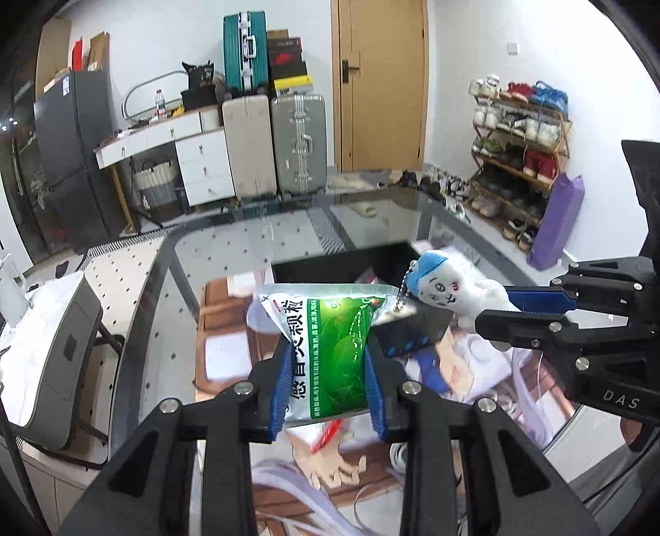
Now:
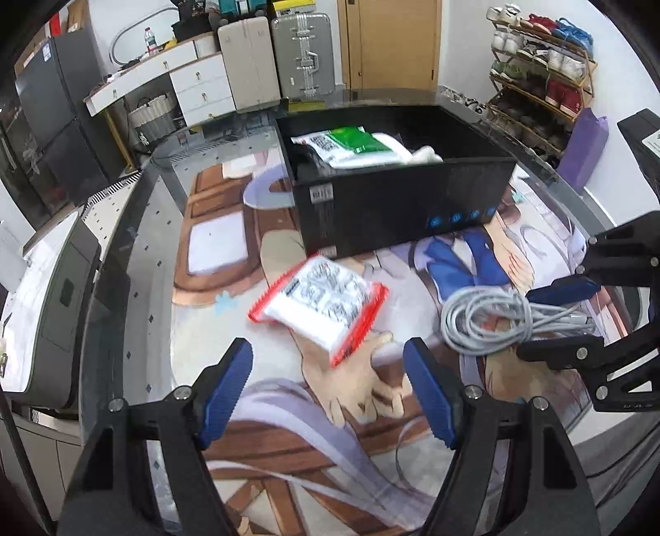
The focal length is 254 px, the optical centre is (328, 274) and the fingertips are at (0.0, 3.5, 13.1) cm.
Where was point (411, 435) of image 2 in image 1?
[364, 495]
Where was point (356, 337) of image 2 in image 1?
[328, 436]
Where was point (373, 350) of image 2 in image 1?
[340, 443]
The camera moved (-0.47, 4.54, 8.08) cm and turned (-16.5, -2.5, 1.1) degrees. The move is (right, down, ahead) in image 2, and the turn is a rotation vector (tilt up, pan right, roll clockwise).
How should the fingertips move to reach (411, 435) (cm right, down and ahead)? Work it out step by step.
Same point in image 1: (364, 495)
Lens distortion: too large to triangulate
Depth by eye ≈ 11.5 cm
Right of the camera ≈ 4.7 cm
Down from the camera ≈ 9.0 cm
Offset = (right, down, depth) - fingertips = (4.7, 9.0, 11.5) - (0.0, 3.5, 13.1) = (4.7, 5.5, -1.6) cm
Between the fingers? no
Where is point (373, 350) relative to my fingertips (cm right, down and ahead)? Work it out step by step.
Same point in image 1: (340, 443)
Lens distortion: large, but it mostly cancels out here
With the camera's turn undone = (340, 443) rotated by (16.5, 2.5, -1.1) degrees = (351, 352)
Shift in x = 351 - 373 = -22 px
Pixels from centre = 351 - 328 = 23 px
Depth = (focal length × move right - pixels from centre × move ahead) / shift = (254 × (-0.47) - 23 × 8.08) / (-22) = (-119.38 - 185.84) / (-22) = -305.22 / (-22) = 13.9 cm
Right of the camera ≈ 2.6 cm
Down from the camera ≈ 4.4 cm
Offset = (right, down, depth) - fingertips = (2.6, 4.4, 13.9) - (0.0, 3.5, 13.1) = (2.6, 0.9, 0.8) cm
Between the fingers? maybe
